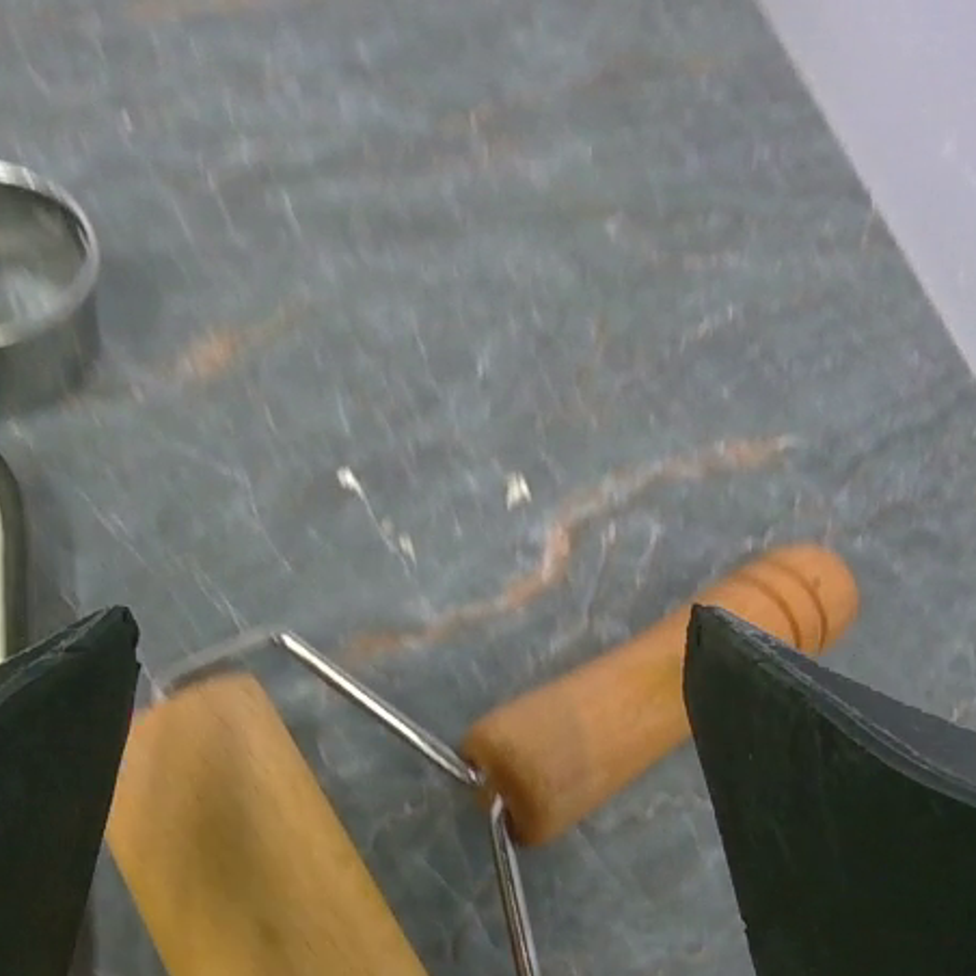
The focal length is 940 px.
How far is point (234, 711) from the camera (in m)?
0.18
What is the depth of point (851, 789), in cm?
9.3
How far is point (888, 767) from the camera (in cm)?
8.5
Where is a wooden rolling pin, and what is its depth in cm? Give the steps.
Location: (290, 961)
Opposite edges: (161, 952), (350, 843)
Span in the image = sqrt((350 - 161)**2 + (952 - 843)**2) = 218 px
True span ~ 3.7 cm
Distance from the camera = focal length * true span / span in the image = 940 * 3.7 / 218 = 16.0 cm
